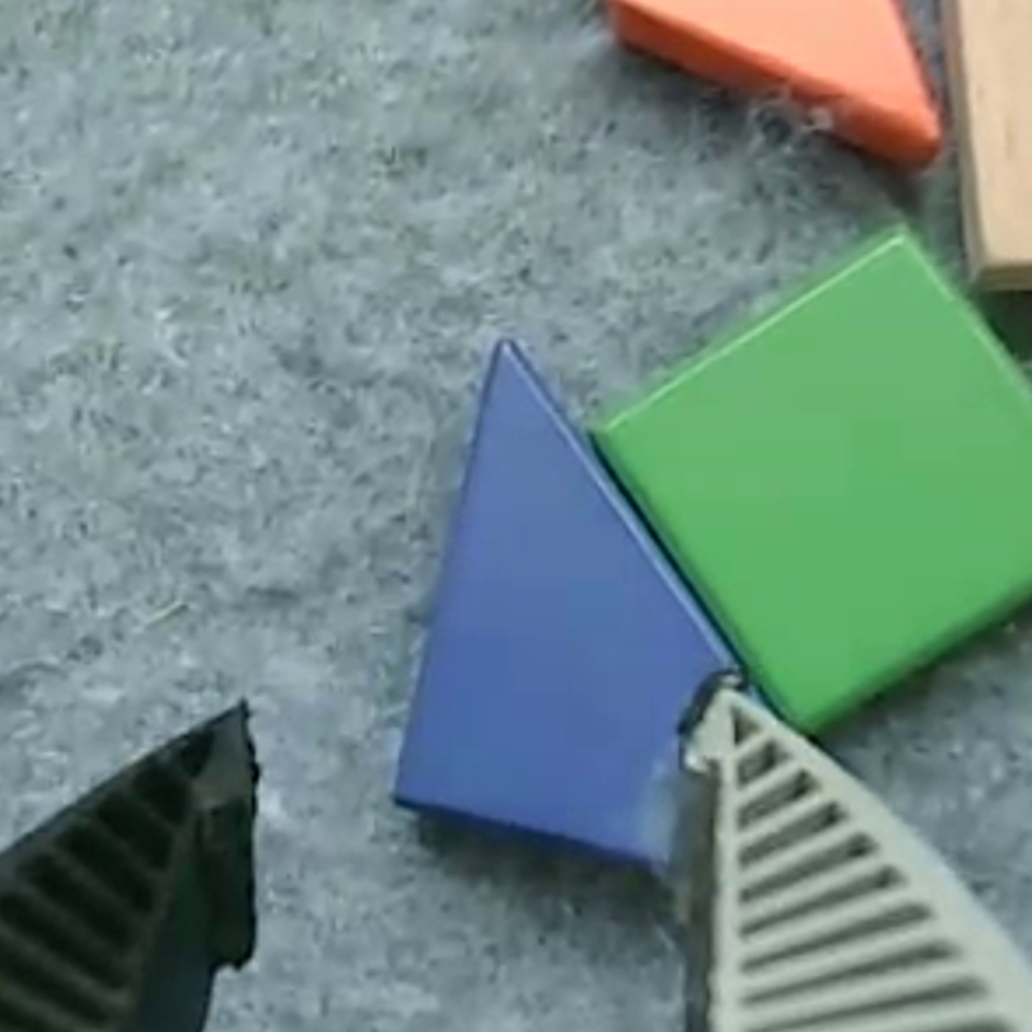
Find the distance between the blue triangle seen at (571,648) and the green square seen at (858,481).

~30 mm

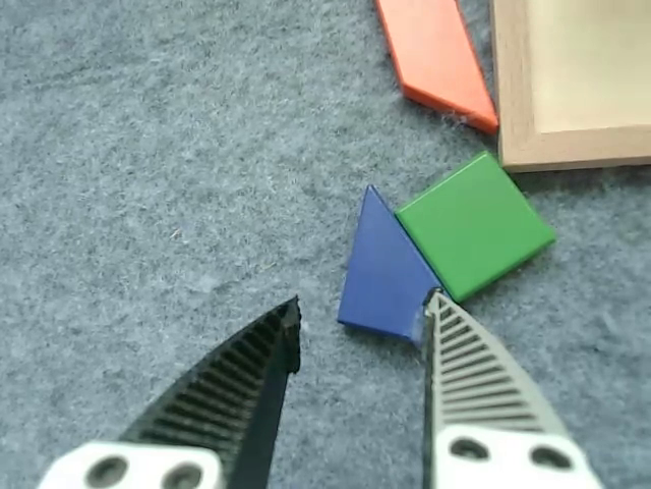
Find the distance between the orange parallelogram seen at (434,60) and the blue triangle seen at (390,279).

~74 mm

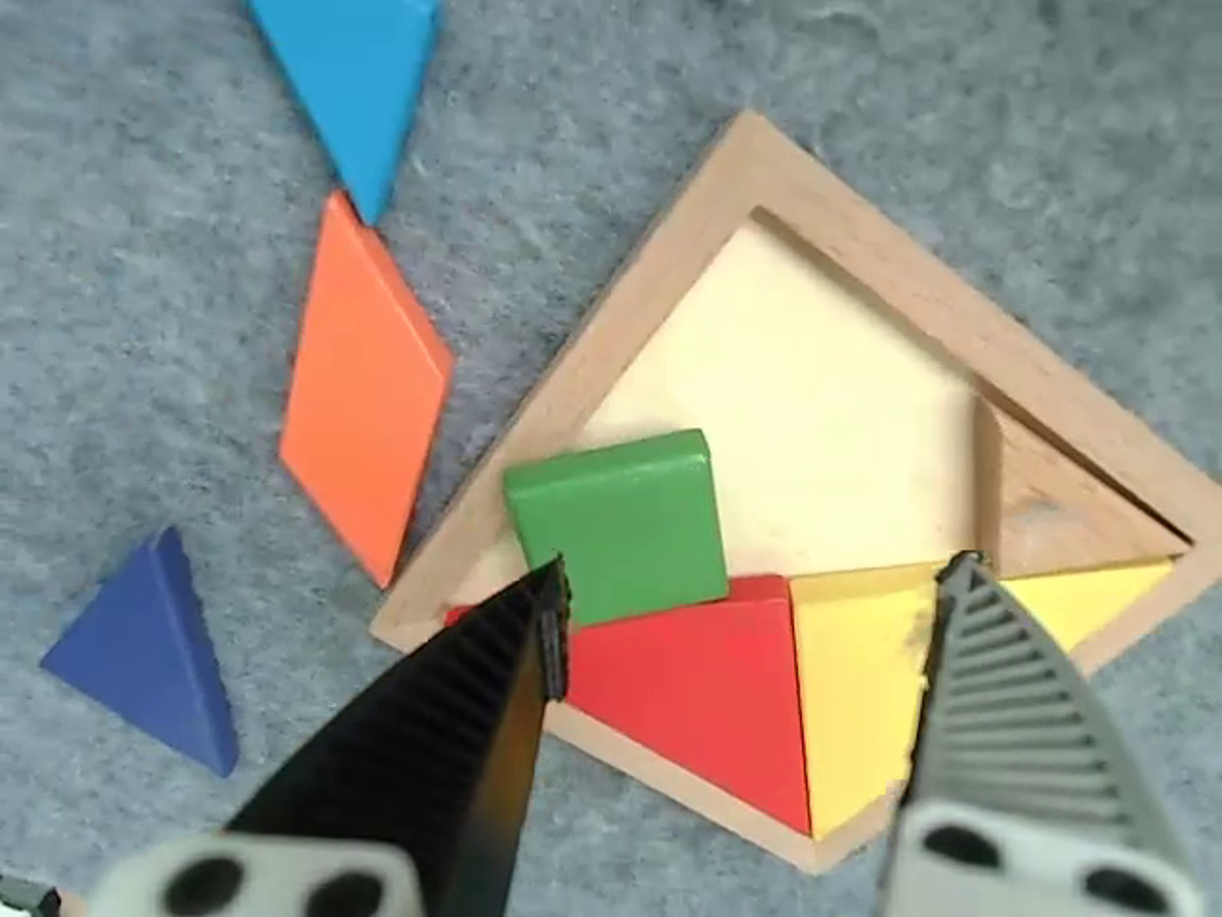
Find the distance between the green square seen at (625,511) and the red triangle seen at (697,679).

~45 mm

